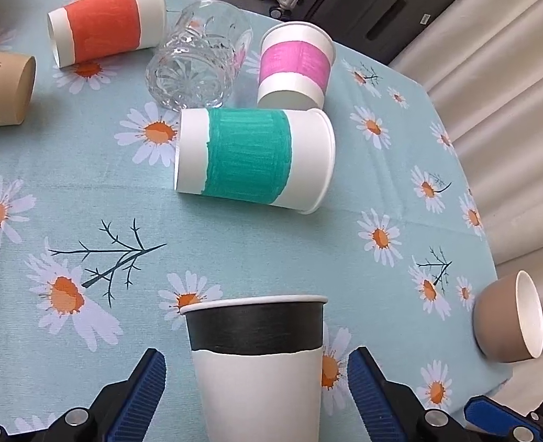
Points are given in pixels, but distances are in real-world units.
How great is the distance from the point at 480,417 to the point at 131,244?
0.233m

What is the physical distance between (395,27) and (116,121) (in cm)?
114.2

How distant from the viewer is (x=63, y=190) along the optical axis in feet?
0.583

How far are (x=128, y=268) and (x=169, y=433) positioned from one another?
0.100 meters

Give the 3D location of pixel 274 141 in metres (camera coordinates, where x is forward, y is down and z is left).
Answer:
(0.186, -0.046, -0.002)

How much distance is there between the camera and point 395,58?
1.108m

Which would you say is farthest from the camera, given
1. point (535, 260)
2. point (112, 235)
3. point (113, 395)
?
point (535, 260)

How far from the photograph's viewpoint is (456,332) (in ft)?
0.938

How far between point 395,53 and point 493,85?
1.419 ft

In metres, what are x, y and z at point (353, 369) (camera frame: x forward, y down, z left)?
(0.107, 0.054, -0.031)

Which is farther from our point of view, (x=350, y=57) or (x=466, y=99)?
(x=466, y=99)

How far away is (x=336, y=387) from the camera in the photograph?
20.2cm

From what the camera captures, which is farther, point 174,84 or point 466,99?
point 466,99

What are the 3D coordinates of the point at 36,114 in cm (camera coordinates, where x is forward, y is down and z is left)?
(18.9, -8.9, 17.4)

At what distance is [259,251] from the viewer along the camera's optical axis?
0.222m

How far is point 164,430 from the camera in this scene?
0.473ft

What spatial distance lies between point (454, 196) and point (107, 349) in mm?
435

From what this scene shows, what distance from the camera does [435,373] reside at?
250 millimetres

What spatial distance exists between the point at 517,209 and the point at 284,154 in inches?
33.05

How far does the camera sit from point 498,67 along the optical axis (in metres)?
0.755

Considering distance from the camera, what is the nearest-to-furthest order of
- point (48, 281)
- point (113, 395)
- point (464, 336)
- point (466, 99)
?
point (113, 395) → point (48, 281) → point (464, 336) → point (466, 99)

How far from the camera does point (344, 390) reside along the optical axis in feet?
0.669

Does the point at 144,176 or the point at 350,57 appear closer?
the point at 144,176
